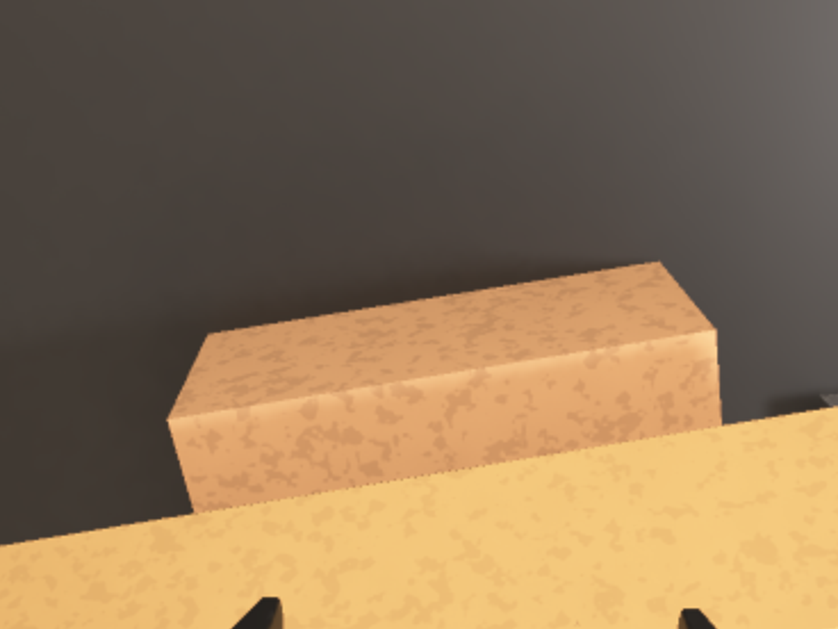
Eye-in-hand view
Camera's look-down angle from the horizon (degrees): 72 degrees
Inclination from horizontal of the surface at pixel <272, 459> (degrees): 0 degrees
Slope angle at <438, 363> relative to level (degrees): 89 degrees
